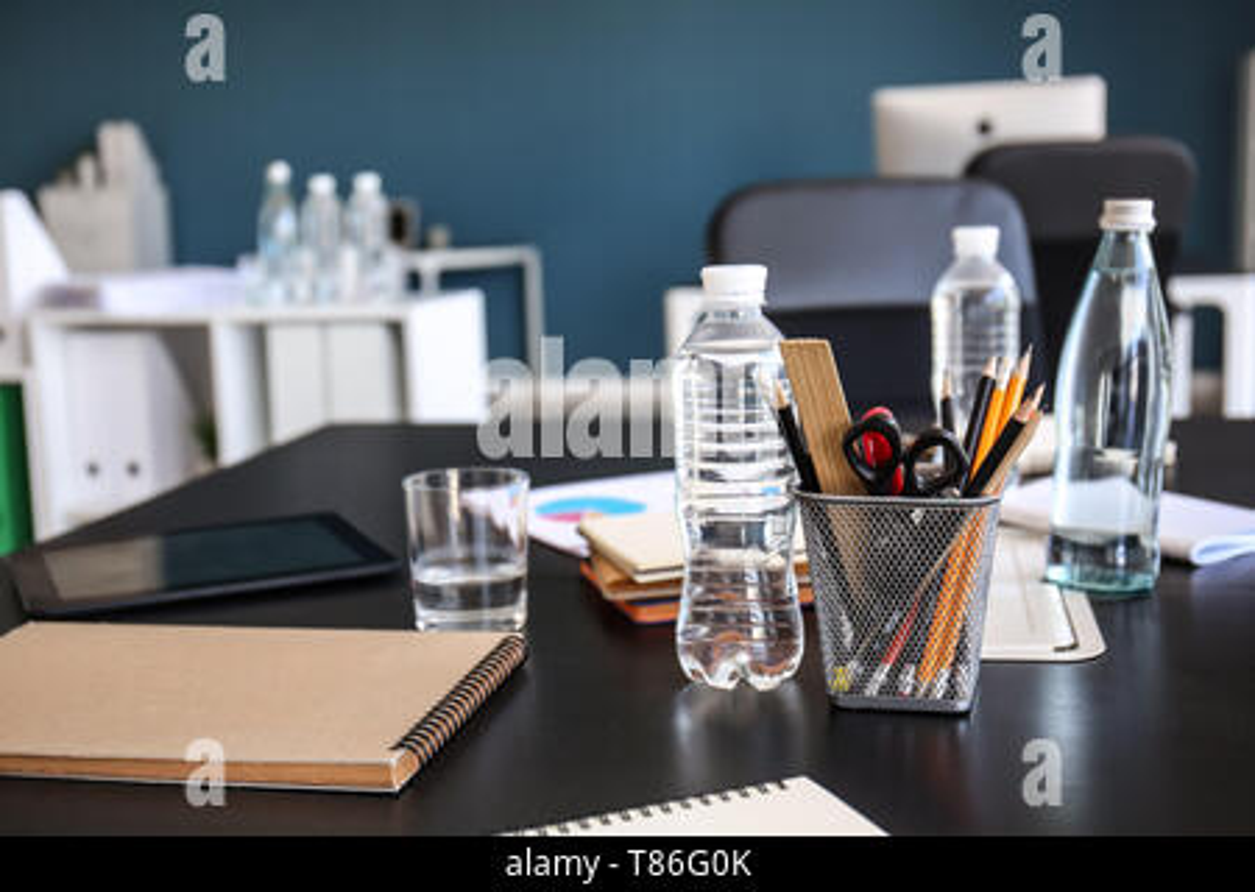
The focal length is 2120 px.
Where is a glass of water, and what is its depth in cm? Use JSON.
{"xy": [469, 547], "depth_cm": 121.3}
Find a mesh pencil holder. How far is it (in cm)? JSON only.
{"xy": [902, 597], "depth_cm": 107.2}
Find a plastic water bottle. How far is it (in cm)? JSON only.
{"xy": [737, 491], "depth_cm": 124.8}
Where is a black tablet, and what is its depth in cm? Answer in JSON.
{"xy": [193, 564], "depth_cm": 134.2}
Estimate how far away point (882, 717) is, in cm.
107.0
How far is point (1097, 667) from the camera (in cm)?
113.3
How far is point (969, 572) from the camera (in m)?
1.065
